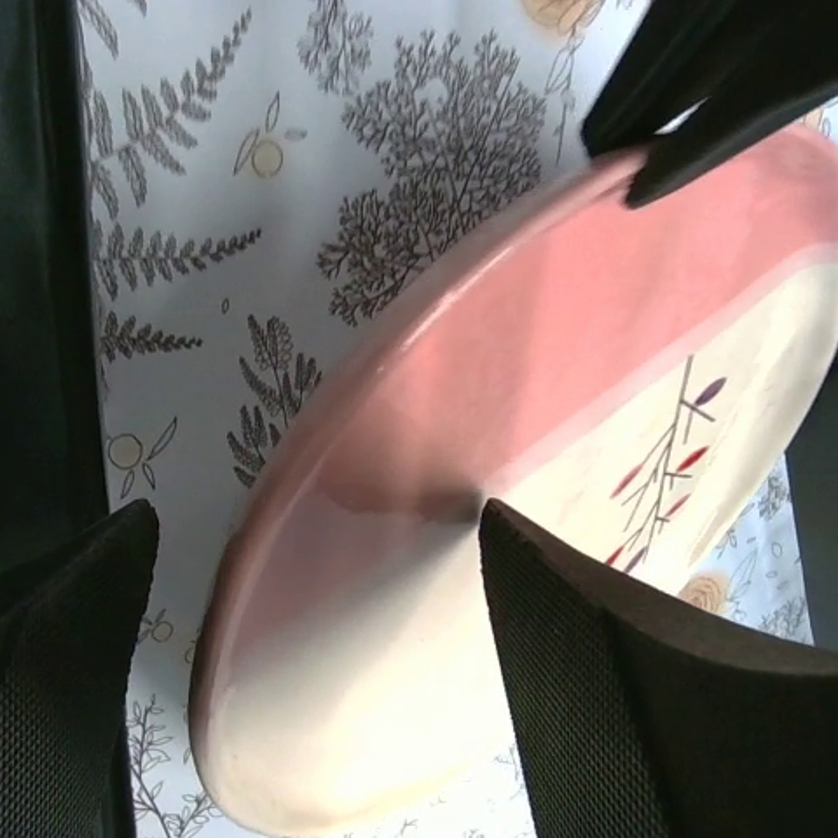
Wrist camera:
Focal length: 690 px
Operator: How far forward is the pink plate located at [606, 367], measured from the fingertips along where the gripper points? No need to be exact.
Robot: 1 inch
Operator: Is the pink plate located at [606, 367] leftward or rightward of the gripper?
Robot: right
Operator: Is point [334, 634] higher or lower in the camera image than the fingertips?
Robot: lower
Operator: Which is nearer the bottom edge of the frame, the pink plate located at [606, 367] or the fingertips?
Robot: the fingertips
